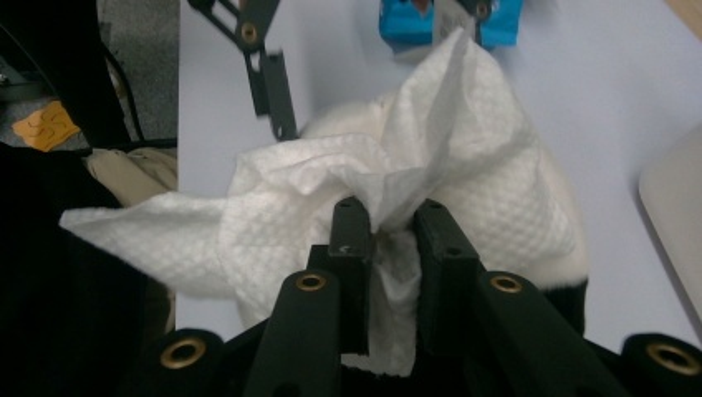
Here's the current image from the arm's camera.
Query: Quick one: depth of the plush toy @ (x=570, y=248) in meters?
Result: 0.108
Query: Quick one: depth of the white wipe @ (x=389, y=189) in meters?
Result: 0.094
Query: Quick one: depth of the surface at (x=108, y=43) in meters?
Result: 1.248
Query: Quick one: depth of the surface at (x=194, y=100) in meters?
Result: 0.289
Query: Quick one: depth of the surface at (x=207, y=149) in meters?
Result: 0.268
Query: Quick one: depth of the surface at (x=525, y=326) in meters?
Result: 0.057
